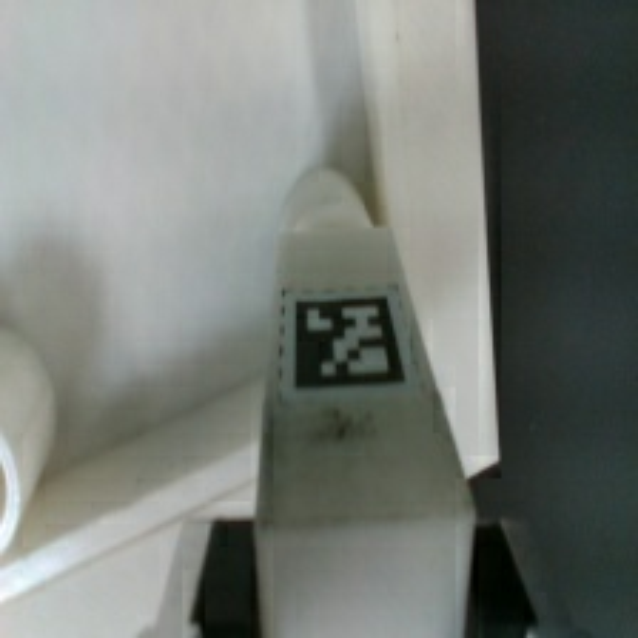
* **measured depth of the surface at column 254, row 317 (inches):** 6
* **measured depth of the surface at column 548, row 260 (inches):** 6
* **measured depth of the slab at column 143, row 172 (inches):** 6
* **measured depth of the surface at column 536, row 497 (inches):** 7
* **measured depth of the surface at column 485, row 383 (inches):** 6
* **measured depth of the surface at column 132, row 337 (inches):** 6
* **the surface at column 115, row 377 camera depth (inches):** 6
